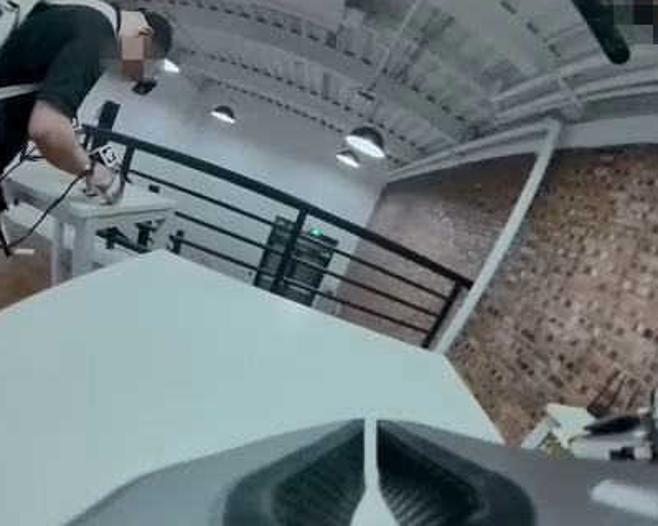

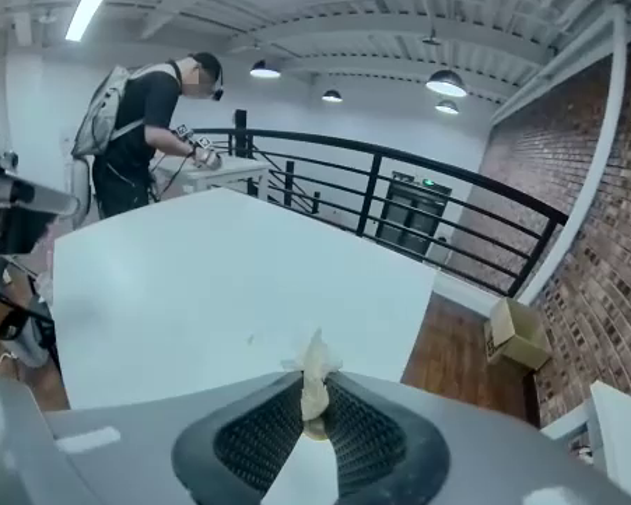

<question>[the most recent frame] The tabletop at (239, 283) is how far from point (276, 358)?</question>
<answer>It comes to 0.15 m.</answer>
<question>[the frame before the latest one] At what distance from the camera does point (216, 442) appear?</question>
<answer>Point (216, 442) sits about 0.18 m away.</answer>
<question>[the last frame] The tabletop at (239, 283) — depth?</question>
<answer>It's 0.32 m away.</answer>
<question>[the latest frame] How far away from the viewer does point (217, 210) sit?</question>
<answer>That's 0.57 m.</answer>
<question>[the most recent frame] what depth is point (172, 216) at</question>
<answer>About 0.51 m.</answer>
